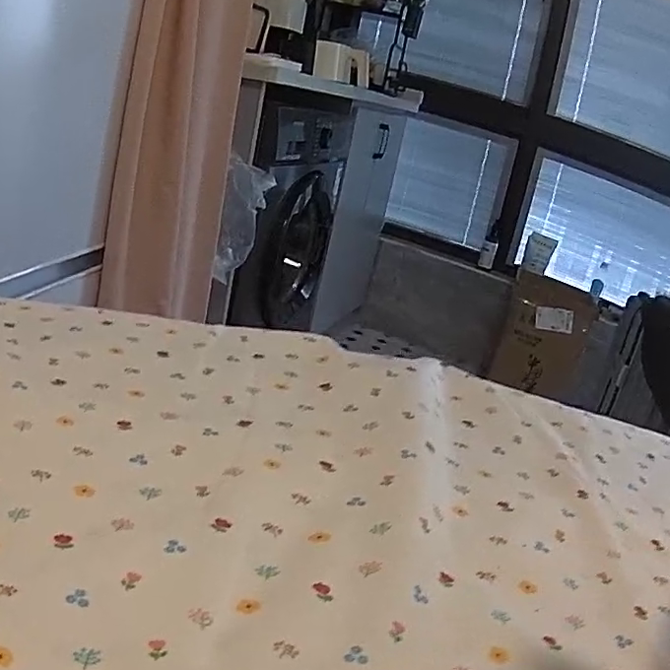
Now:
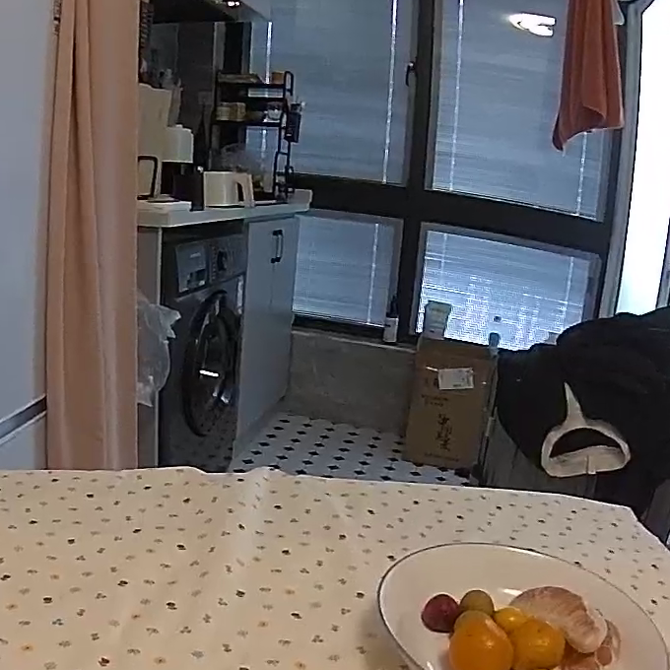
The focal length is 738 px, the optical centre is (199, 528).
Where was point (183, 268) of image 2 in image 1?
[283, 134]
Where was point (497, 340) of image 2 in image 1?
[601, 288]
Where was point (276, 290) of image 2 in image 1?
[372, 188]
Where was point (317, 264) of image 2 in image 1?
[418, 171]
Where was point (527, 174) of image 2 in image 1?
[659, 120]
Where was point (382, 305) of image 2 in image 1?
[482, 228]
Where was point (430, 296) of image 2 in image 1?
[535, 227]
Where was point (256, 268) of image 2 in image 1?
[356, 159]
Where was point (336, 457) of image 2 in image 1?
hidden
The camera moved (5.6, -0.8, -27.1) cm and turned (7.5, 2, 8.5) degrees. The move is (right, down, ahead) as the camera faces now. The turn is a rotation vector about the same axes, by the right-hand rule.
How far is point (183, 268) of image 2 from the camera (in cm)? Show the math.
Match in image 1: (283, 134)
Lens distortion: too large to triangulate
Estimated depth ~ 178.7 cm
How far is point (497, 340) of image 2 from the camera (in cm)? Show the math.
Match in image 1: (601, 288)
Lens distortion: too large to triangulate
Estimated depth ~ 271.4 cm
